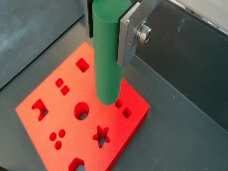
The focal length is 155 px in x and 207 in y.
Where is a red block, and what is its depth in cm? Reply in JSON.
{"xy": [48, 97], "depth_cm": 38.0}
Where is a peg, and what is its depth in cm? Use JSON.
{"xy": [109, 47], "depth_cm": 13.1}
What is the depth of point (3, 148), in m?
0.383
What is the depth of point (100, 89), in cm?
17.6
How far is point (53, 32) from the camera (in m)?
0.521
